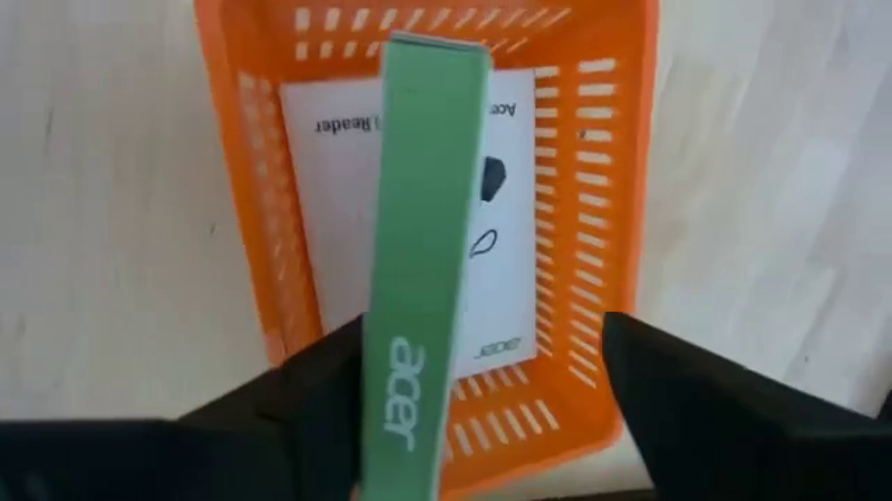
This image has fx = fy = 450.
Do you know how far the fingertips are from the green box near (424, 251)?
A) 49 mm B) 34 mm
A) 49 mm
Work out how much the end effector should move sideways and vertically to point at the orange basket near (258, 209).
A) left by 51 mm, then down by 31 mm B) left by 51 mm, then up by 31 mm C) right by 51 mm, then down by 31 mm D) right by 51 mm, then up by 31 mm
B) left by 51 mm, then up by 31 mm
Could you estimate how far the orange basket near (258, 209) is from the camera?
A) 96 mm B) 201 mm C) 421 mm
A) 96 mm
